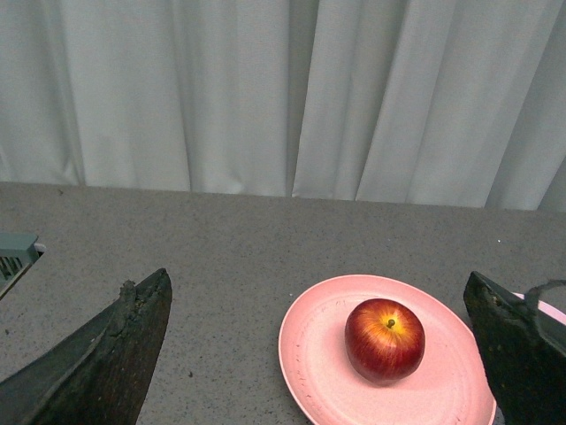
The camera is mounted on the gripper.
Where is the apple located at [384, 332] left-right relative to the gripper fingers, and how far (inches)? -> right 3 in
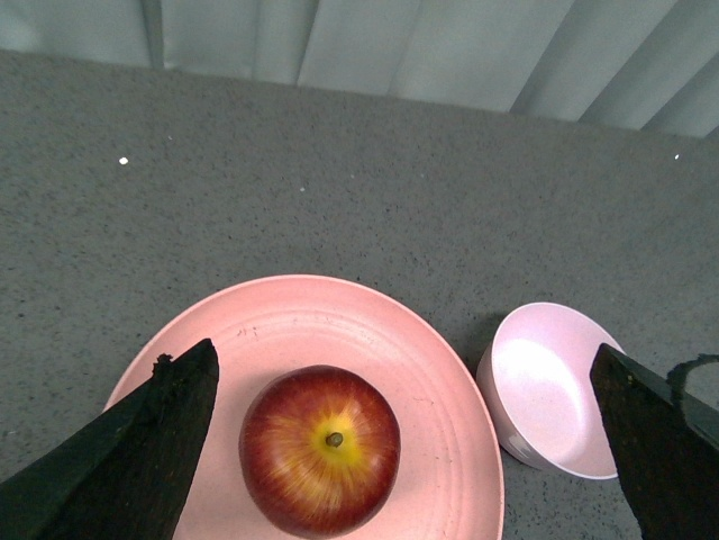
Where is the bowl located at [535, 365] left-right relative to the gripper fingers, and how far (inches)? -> right 5 in
